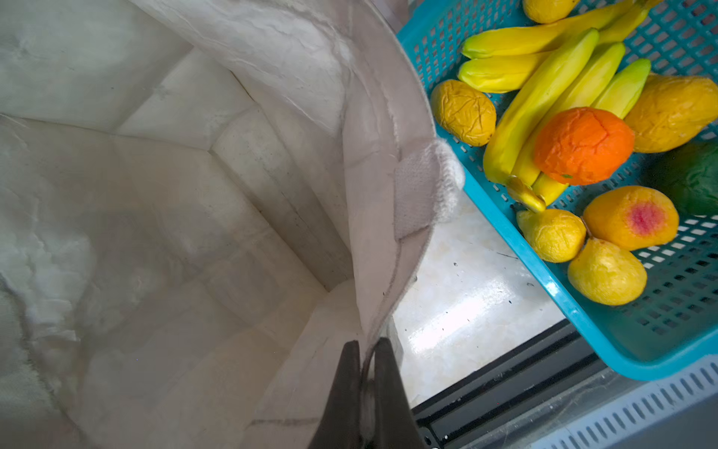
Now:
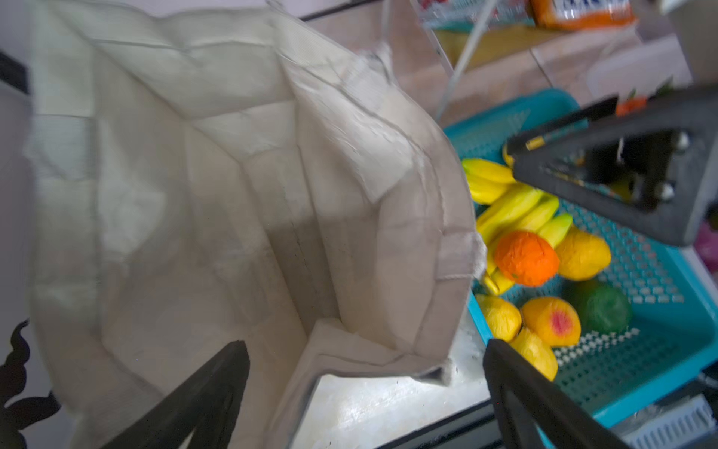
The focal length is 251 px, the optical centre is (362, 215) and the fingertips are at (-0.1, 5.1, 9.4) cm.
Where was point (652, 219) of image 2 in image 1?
out of view
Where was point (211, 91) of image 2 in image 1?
[75, 75]
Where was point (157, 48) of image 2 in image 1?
out of view
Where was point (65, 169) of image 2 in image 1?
out of view
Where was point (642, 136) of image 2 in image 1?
out of view
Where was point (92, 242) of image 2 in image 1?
[17, 322]
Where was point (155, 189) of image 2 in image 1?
[70, 236]
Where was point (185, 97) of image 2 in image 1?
[63, 102]
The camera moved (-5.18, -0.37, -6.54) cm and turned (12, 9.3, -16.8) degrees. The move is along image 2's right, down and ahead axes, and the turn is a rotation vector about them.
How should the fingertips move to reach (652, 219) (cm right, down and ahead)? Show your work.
Same point in image 1: out of view, so can't triangulate
Depth by eye ≈ 12.1 cm
Right of the camera = (x − centre x) × depth / focal length = (652 − 362) × 12.1 / 251 = 14.0 cm
Down from the camera = (y − centre y) × depth / focal length = (219 − 215) × 12.1 / 251 = 0.2 cm
Offset = (right, down, depth) − fingertips = (14.0, 0.2, 12.1) − (-0.1, 5.1, 9.4) = (14.1, -4.9, 2.7) cm
Would closing now pinch that exact spot? no
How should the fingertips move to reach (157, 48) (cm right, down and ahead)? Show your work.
Same point in image 1: out of view, so can't triangulate
Depth by eye ≈ 16.3 cm
Right of the camera ≈ -13.3 cm
Down from the camera ≈ -10.2 cm
Offset = (right, down, depth) − fingertips = (-13.3, -10.2, 16.3) − (-0.1, 5.1, 9.4) = (-13.2, -15.3, 6.9) cm
Would closing now pinch that exact spot? no
